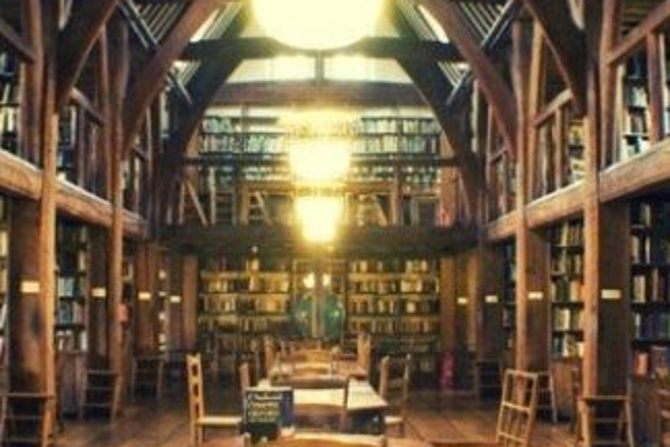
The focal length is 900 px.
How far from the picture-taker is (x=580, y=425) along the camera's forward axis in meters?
8.28

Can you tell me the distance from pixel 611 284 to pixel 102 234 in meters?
5.97

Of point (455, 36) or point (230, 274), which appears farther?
point (230, 274)

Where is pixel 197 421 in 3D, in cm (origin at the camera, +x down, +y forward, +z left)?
(133, 597, 93)

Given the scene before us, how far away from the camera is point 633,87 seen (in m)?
9.29

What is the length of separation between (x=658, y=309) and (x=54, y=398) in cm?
568

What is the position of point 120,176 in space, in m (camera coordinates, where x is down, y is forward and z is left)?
(-0.55, 10.73, 2.58)

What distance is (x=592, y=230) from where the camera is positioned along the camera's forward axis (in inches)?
308

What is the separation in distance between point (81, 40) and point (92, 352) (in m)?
3.97

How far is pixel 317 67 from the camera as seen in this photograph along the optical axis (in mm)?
17605

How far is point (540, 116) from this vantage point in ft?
33.4

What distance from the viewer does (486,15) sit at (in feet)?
42.8

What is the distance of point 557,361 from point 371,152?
758 centimetres

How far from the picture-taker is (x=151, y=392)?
1240 cm

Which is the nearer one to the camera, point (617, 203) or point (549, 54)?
point (617, 203)

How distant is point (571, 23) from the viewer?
8280 mm

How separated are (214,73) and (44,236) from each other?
7197 mm

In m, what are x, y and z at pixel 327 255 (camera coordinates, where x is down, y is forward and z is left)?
(0.57, 15.66, 0.14)

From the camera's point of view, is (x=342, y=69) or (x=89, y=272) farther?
(x=342, y=69)

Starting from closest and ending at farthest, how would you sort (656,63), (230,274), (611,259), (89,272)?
(656,63)
(611,259)
(89,272)
(230,274)

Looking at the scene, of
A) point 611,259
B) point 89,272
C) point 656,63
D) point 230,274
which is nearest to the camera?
point 656,63

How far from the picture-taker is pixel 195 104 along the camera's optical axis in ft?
46.7

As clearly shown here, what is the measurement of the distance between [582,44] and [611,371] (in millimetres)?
2926
